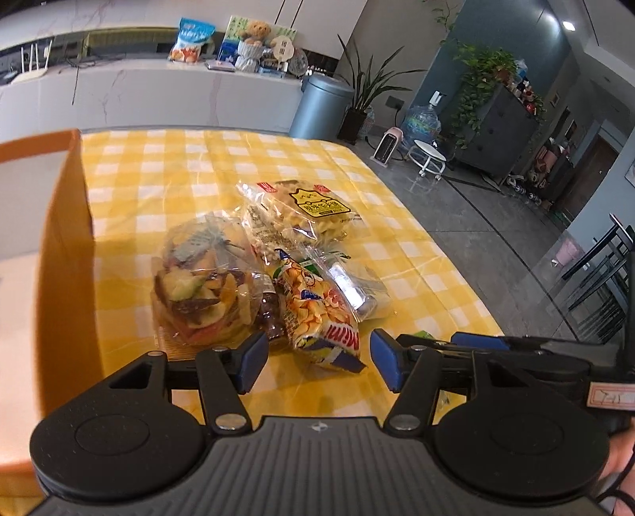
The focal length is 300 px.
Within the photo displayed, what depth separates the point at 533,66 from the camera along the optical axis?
199.8 cm

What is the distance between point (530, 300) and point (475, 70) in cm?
183.8

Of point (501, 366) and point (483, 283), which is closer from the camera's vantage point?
point (501, 366)

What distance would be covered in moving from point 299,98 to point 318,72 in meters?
0.300

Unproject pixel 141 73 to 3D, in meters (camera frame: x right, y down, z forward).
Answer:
(-0.792, -0.855, 0.941)

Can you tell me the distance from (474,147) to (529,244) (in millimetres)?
980

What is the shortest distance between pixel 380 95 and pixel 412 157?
0.529 meters

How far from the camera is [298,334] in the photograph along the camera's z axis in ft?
0.611

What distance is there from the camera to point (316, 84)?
1.255 meters

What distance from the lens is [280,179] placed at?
0.397m

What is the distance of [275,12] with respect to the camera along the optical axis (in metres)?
1.153

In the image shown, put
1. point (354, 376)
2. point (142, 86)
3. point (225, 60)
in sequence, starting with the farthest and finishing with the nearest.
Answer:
1. point (225, 60)
2. point (142, 86)
3. point (354, 376)

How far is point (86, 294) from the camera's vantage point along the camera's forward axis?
0.161 metres

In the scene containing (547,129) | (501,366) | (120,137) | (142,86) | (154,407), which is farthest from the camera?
(547,129)

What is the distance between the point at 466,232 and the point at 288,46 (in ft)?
4.760

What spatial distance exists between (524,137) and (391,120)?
1.724 metres

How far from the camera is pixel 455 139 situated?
7.178ft

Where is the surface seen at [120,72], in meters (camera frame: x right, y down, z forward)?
(-0.877, -0.853, 0.877)

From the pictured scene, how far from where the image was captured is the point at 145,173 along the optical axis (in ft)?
1.008

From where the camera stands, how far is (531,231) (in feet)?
7.507

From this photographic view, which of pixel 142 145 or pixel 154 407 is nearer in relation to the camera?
pixel 154 407

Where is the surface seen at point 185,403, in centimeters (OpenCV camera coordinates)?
(-8.9, 9.2, 16.9)
